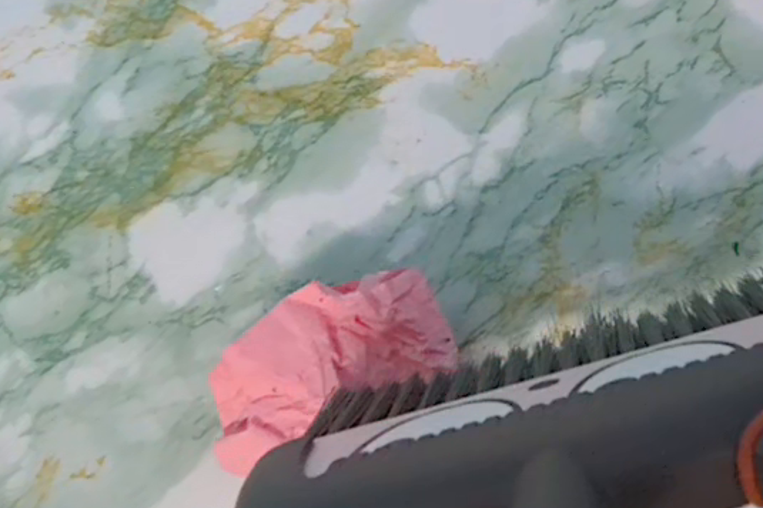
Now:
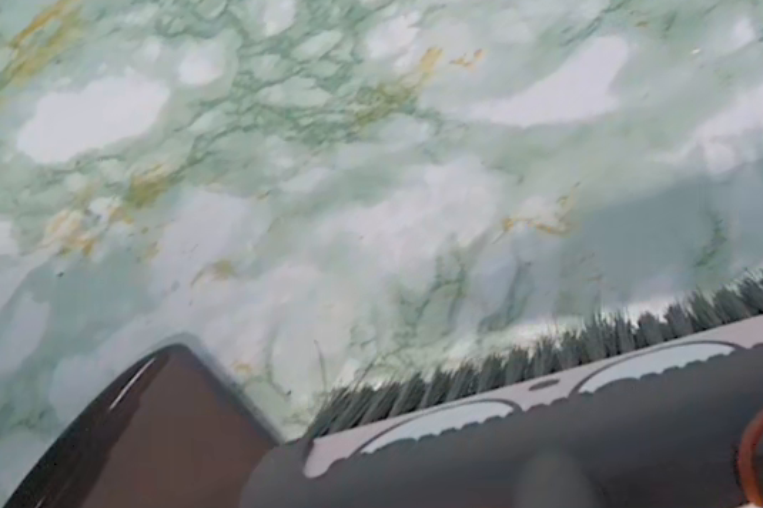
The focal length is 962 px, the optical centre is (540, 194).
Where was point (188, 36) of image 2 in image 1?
out of view
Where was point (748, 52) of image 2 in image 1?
hidden
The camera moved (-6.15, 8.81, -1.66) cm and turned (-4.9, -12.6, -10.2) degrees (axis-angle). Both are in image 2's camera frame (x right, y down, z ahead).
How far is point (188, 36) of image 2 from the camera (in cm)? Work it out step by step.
In image 1: out of view, so can't triangulate
Depth by eye: about 43.9 cm
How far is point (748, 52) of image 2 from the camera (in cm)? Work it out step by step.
In image 1: hidden, so can't triangulate
Depth by eye: about 34.3 cm
